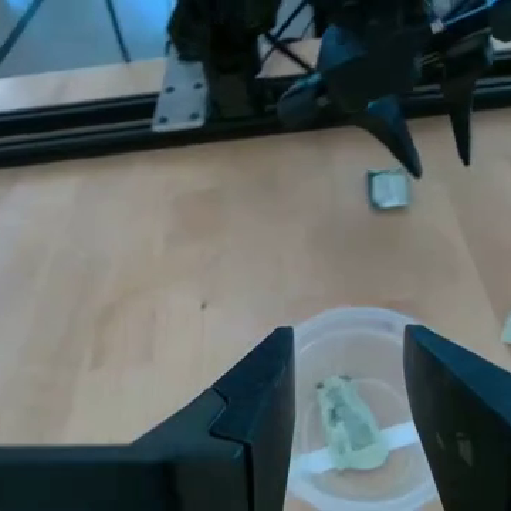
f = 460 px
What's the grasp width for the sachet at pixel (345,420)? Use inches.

about 1.1 inches

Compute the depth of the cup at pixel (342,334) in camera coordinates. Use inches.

about 10.1 inches

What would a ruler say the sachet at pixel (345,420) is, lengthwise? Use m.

about 0.050 meters

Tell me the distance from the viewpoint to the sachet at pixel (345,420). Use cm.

about 25.5 centimeters

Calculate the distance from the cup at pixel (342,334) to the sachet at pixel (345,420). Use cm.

about 4.8 centimeters

